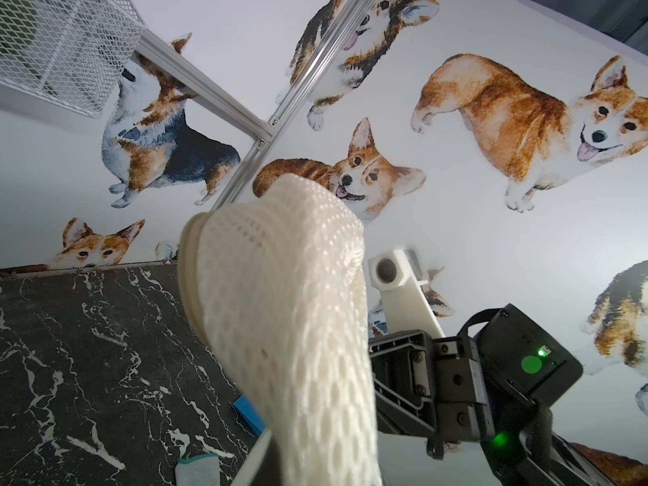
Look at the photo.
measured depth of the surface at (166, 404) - 45 cm.
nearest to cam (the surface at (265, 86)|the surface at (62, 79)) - The surface at (62, 79).
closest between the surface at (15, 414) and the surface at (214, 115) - The surface at (15, 414).
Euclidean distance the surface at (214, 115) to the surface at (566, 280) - 76 cm.
